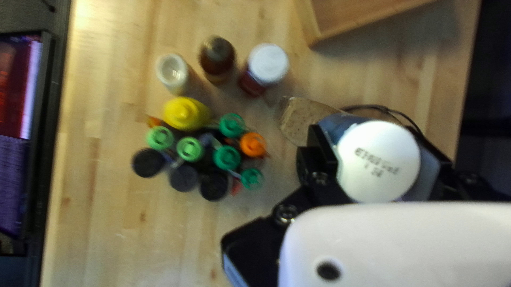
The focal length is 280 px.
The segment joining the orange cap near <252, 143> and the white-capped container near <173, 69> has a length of 5.8 inches.
